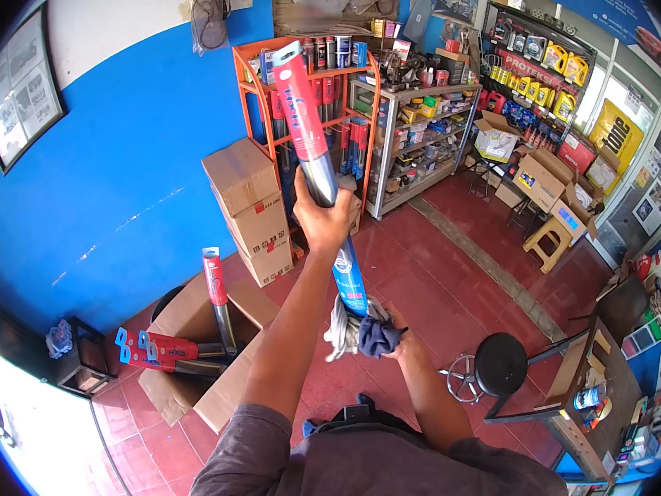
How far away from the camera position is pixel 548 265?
1.77 meters

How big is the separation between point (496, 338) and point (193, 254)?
1965 millimetres

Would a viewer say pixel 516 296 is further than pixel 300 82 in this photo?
Yes

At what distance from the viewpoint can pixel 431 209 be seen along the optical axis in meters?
2.29

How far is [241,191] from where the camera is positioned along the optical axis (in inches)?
44.00

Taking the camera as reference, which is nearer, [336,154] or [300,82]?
[300,82]

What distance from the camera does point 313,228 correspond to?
0.43m

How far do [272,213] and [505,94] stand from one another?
344.1cm

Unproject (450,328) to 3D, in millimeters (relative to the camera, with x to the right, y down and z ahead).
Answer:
(805, 545, 1518)

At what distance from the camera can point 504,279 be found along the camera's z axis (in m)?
1.79

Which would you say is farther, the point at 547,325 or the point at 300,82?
the point at 547,325

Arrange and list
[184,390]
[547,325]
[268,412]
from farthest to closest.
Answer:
[547,325] > [184,390] > [268,412]

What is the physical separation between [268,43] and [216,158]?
0.67 meters

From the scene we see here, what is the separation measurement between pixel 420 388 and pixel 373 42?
75.73 inches

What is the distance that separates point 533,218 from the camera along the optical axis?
212.2 centimetres

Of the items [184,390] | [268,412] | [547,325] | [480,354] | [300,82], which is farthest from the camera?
[547,325]

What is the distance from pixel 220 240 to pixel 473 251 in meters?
2.06

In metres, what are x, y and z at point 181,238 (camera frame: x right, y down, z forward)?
(-1.003, -0.065, 1.493)

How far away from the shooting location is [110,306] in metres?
1.39

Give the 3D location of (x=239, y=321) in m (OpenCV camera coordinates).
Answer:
(-0.344, 0.276, 0.891)

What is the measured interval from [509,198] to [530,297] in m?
1.25

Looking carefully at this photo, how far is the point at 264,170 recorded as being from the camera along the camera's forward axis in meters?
1.13

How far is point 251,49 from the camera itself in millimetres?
895
